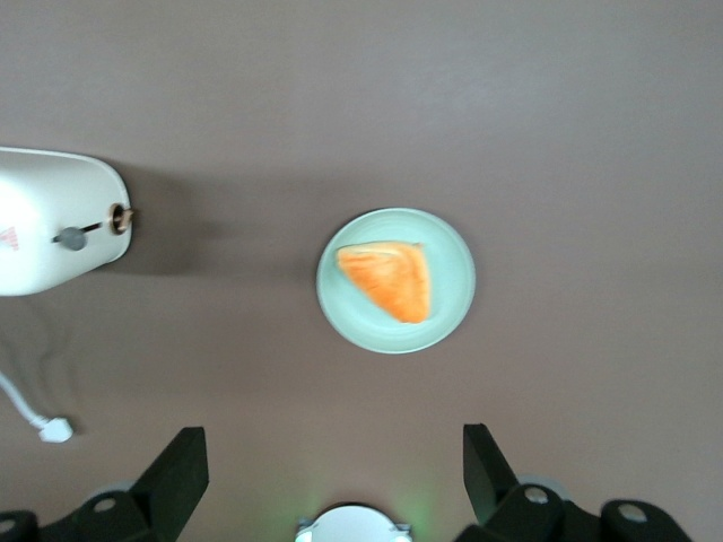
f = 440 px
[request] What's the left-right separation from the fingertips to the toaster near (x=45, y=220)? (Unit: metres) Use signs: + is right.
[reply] -0.302
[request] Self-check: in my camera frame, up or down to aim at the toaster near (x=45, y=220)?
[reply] up
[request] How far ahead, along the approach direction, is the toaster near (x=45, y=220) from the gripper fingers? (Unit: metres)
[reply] 0.271
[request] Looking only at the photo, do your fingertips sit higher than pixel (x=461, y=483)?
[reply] yes
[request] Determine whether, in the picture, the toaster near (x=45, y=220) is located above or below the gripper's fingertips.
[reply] above
